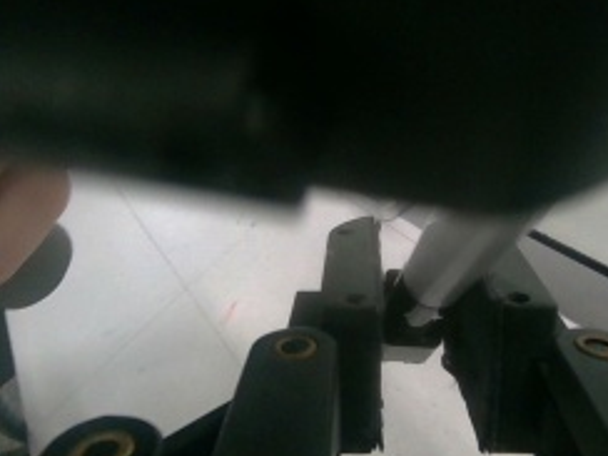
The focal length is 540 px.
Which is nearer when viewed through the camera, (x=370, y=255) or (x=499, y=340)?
(x=499, y=340)

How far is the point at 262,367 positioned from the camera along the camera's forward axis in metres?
0.086

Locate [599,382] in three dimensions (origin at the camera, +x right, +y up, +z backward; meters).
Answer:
(0.043, -0.023, -0.074)

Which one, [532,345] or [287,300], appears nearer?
[532,345]

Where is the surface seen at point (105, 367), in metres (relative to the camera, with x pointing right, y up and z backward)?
(-0.102, -0.073, -0.294)

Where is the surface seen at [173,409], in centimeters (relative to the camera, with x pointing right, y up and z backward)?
(-5.8, -8.2, -25.1)

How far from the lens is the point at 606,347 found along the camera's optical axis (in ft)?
0.274

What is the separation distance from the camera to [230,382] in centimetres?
24.4

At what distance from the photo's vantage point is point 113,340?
0.306 meters

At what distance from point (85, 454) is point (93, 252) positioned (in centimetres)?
32.2

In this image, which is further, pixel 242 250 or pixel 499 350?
pixel 242 250

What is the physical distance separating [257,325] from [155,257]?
10.7 cm

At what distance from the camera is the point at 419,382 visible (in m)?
0.196

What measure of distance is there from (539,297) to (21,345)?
0.338 m

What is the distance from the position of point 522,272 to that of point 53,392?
0.279 metres

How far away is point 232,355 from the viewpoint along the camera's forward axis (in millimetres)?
253

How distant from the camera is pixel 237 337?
259 millimetres

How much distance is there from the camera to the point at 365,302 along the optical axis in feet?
0.322

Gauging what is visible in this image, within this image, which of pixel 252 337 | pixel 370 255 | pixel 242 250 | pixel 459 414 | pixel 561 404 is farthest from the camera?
pixel 242 250

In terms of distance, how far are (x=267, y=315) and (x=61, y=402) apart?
0.125 m

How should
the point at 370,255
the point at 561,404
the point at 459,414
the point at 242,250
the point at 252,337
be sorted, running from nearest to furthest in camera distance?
the point at 561,404 < the point at 370,255 < the point at 459,414 < the point at 252,337 < the point at 242,250

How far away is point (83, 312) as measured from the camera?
0.337 metres

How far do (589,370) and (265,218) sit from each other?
0.786ft
